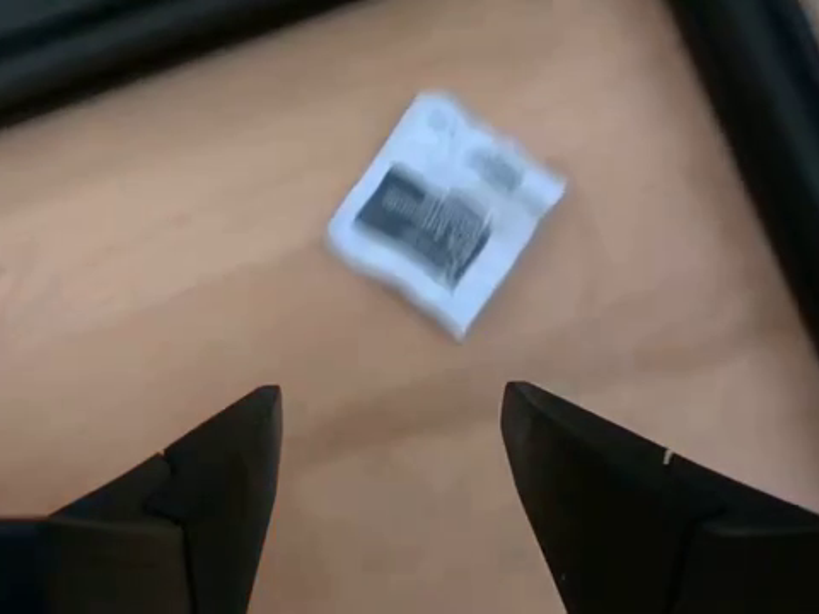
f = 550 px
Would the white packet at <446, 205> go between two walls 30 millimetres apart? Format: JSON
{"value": false}
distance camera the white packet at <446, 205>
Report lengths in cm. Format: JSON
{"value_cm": 16.0}
